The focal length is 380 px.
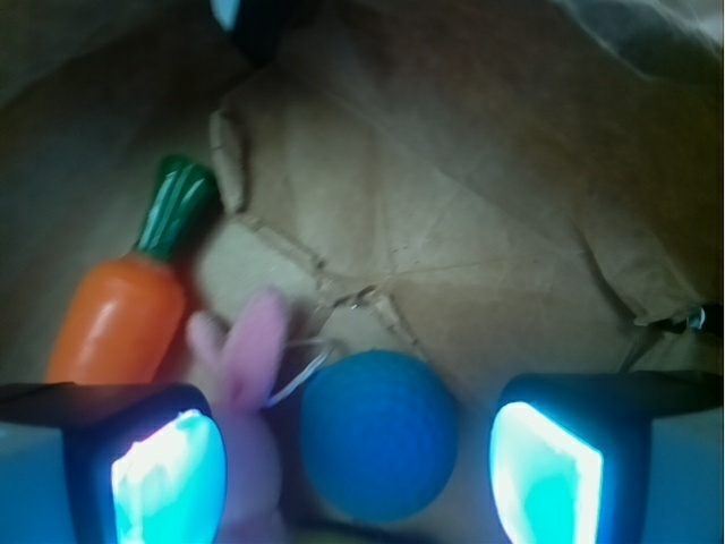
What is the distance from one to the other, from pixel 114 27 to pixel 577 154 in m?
0.122

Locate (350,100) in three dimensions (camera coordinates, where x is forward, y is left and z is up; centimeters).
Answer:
(12.1, -0.2, 5.8)

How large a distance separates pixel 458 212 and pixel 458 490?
0.278ft

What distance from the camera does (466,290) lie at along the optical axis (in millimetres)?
116

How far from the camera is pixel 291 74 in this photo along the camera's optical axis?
0.395 feet

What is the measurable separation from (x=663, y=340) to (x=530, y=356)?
38 millimetres

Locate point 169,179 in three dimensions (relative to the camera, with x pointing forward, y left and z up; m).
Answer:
(0.108, 0.052, 0.029)

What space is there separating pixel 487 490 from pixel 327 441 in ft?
0.189

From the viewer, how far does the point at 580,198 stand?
0.357 feet

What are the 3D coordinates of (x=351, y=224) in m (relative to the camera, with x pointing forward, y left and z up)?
(0.119, -0.002, 0.017)

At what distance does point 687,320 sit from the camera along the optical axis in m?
0.094

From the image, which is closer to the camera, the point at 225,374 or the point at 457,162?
the point at 225,374

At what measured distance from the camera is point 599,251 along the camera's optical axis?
0.353 feet

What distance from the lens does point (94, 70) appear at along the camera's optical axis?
10.2 cm

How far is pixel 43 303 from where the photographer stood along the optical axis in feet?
0.376

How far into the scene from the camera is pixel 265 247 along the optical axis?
12.0 centimetres

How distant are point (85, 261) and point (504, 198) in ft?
0.450

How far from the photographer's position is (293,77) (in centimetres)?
12.0

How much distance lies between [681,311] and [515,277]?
0.045m
